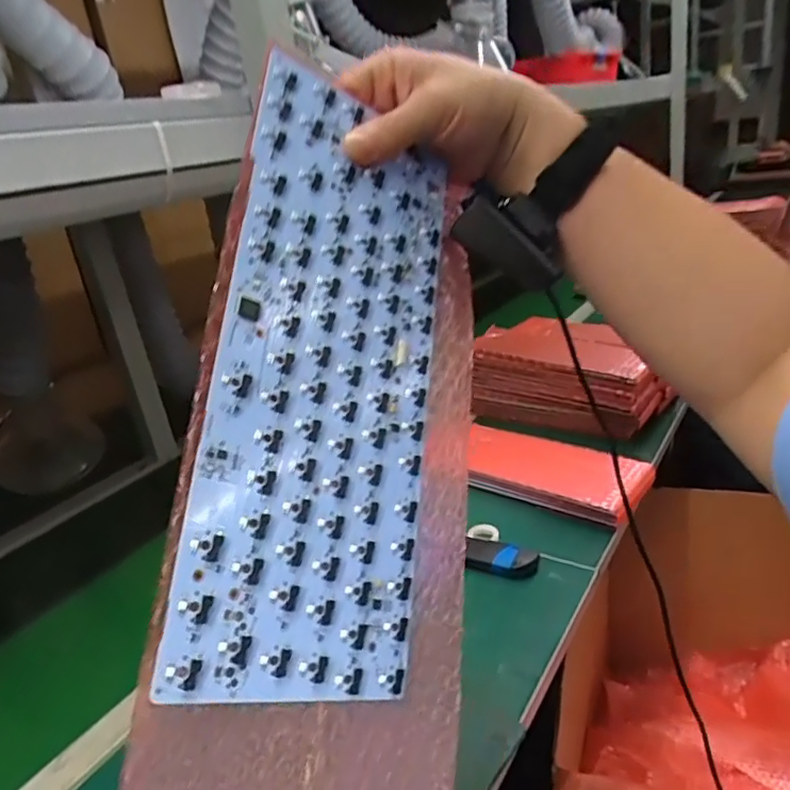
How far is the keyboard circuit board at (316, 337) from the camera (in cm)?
30.3
